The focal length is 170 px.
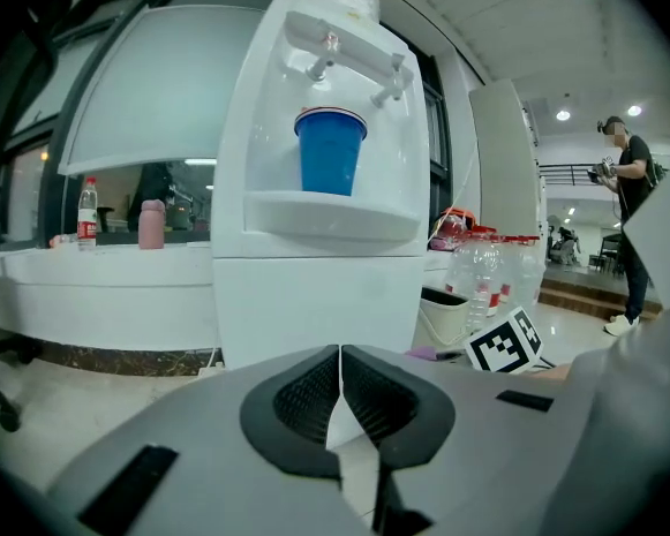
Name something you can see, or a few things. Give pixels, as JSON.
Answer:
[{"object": "person", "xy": [630, 197]}]

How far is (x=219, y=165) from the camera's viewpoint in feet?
0.396

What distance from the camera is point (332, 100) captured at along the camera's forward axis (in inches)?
7.08

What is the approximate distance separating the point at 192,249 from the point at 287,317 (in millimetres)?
390

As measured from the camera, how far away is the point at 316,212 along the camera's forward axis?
145mm

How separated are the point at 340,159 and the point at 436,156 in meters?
1.623

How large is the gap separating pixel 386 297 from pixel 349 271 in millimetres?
76

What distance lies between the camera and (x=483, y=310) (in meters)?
0.569

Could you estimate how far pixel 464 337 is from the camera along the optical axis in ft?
1.851

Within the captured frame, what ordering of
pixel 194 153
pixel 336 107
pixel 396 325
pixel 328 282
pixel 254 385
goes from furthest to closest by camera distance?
pixel 194 153 > pixel 396 325 > pixel 328 282 > pixel 336 107 > pixel 254 385

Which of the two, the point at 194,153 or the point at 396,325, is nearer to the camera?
the point at 396,325

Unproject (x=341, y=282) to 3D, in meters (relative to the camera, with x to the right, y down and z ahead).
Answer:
(0.008, 0.017, 0.196)

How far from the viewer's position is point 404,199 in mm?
252

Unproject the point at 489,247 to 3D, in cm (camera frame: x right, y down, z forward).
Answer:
(64.4, -8.2, 58.2)

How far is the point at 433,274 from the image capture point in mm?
822

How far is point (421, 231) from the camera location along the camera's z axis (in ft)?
0.816

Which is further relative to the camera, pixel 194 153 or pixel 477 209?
pixel 477 209

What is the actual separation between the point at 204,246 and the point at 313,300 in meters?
0.387
